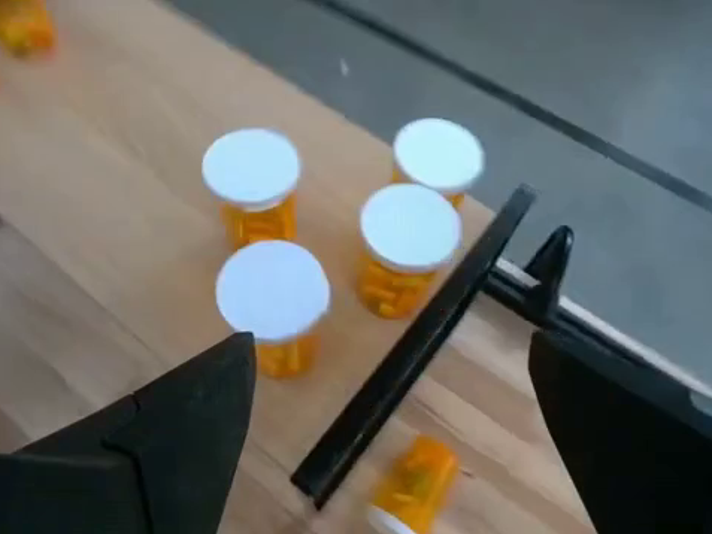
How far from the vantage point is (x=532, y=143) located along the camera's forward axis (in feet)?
5.06

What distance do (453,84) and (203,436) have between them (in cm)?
172.5

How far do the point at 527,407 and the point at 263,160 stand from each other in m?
0.30

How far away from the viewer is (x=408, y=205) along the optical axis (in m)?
0.22

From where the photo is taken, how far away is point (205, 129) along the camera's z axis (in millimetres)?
314

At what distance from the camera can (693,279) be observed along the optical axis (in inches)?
53.46

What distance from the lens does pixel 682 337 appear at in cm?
126.7

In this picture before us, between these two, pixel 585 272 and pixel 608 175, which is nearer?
pixel 585 272

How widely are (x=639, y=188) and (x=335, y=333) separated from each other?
155.1 centimetres

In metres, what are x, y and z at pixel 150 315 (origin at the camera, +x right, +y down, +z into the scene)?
(-0.108, 0.025, 0.251)

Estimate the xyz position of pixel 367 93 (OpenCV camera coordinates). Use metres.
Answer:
(0.039, -0.568, 1.576)

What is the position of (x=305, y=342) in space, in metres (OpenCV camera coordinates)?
(-0.023, 0.034, 0.222)

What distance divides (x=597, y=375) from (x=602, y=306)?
1.35 meters

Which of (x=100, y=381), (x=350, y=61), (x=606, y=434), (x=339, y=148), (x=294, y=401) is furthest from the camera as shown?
(x=350, y=61)

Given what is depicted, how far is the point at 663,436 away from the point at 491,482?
1.113ft

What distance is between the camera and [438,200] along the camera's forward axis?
227 mm

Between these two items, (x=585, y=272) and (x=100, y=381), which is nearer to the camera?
(x=100, y=381)

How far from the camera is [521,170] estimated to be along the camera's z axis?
1.48 m

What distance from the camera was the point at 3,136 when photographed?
0.30m

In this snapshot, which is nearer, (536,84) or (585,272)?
(585,272)

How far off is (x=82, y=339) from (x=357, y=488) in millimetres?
248

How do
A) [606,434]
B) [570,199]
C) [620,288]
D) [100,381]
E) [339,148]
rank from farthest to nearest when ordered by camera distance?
[570,199], [620,288], [100,381], [339,148], [606,434]

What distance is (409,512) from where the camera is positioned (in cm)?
31.5
